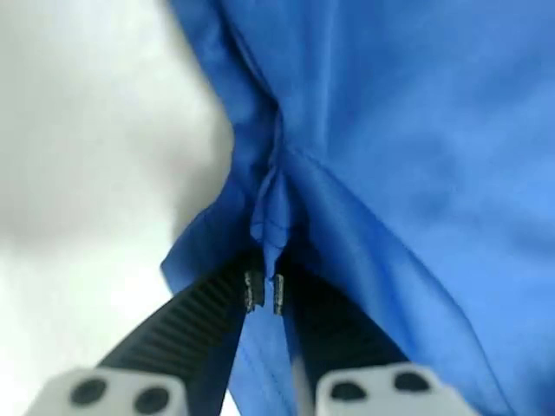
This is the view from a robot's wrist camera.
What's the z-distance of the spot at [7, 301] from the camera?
13.0 centimetres.
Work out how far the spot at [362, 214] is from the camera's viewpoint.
Looks like 11.3 centimetres.
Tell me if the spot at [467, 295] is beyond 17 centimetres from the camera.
Nope.
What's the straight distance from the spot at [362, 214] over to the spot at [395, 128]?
2.6 centimetres or so.
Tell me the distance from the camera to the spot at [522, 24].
About 9.5 centimetres from the camera.
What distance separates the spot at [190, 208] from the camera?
11.7 centimetres from the camera.
